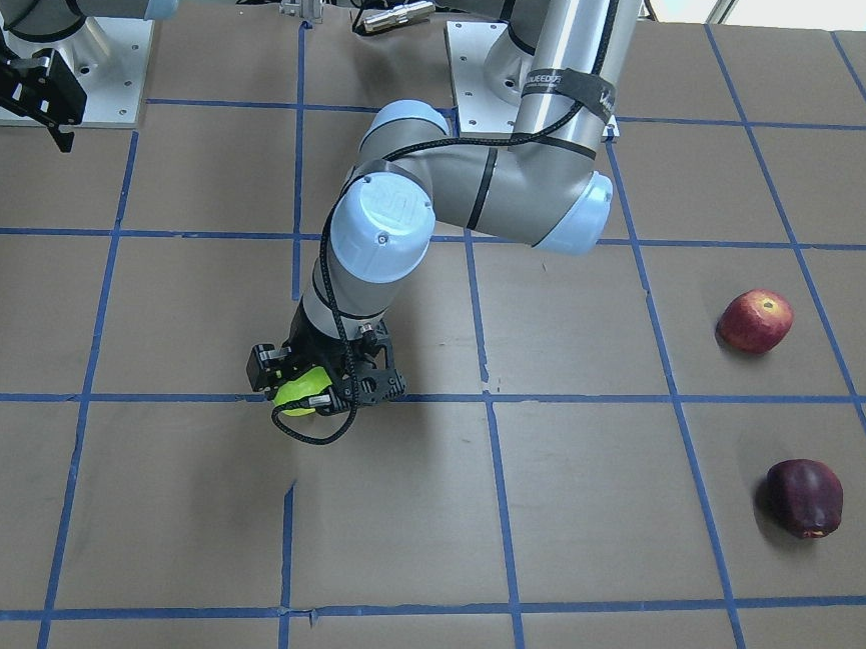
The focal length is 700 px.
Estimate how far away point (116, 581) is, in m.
0.74
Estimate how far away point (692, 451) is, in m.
0.84
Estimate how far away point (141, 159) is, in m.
1.03
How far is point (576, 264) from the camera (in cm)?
97.0
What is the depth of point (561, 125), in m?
0.58
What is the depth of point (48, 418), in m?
0.83
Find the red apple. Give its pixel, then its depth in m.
(752, 321), 0.870 m
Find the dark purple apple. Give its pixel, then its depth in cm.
(805, 496), 75.7 cm
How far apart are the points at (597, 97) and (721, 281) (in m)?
0.53
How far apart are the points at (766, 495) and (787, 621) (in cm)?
13.3
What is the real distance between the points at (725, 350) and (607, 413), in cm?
19.3
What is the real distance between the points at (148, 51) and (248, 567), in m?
0.82
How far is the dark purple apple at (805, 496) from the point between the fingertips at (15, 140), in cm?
87.6
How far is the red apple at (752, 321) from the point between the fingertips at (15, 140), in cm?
85.3
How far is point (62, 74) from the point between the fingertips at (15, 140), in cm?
11.0
